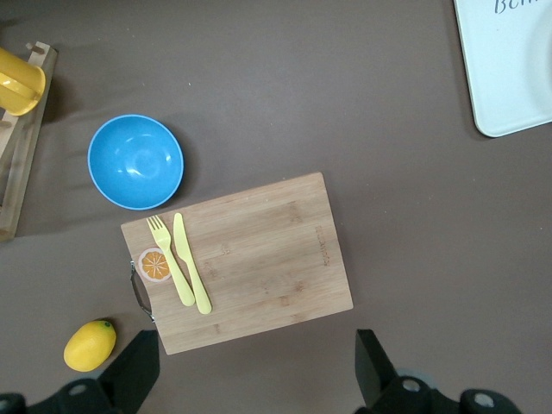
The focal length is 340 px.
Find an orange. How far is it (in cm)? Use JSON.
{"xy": [152, 262], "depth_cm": 53.2}
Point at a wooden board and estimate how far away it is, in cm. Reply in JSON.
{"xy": [265, 245], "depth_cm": 53.5}
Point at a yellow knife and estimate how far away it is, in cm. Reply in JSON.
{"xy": [181, 241], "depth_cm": 52.6}
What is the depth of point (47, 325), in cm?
56.2
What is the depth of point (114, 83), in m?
0.499
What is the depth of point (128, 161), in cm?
50.3
